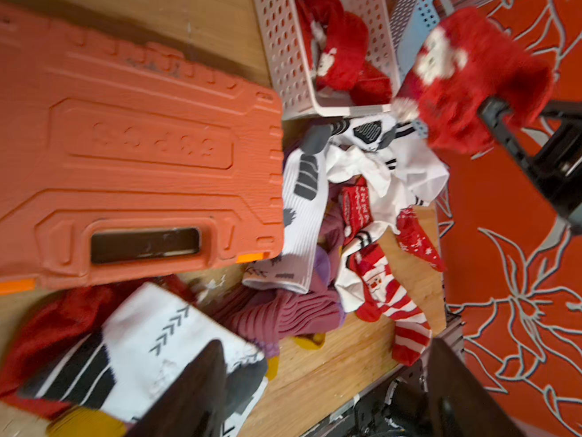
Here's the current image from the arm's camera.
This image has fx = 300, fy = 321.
### To close the horizontal gap between the red-and-white striped sock at 388,301 and the gripper by moving only the red-and-white striped sock at 388,301, should it be shifted right or left?
left

### If the image were spun a whole turn in its own plane, would the white sock at 285,271 lie to the right or left of the red-and-white striped sock at 388,301?
left

